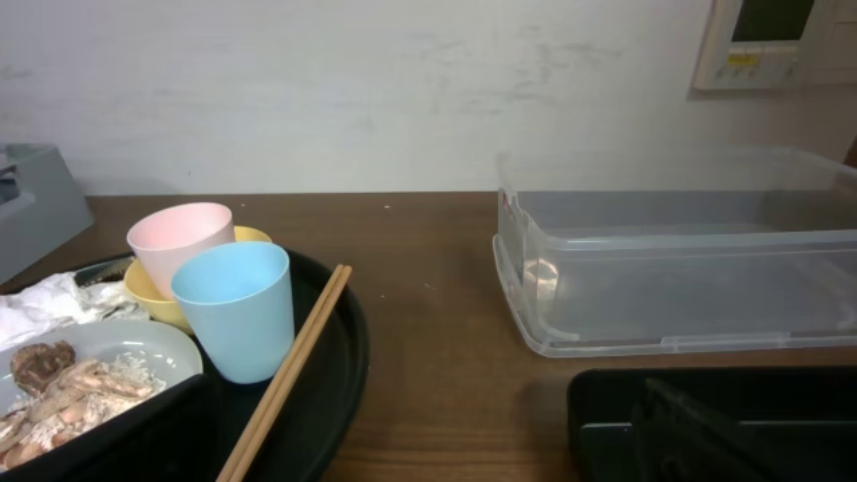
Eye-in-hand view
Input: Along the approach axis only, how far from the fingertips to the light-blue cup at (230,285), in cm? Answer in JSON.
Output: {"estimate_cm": 21}
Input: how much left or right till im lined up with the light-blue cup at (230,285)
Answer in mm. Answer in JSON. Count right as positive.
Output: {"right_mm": -147}
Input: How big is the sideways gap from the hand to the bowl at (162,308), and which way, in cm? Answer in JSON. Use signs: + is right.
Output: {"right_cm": -21}
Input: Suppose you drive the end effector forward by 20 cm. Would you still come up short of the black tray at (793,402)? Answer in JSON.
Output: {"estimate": false}
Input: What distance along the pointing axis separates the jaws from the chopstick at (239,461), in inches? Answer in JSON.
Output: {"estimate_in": 4}
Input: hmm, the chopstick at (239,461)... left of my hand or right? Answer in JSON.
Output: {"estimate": "left"}
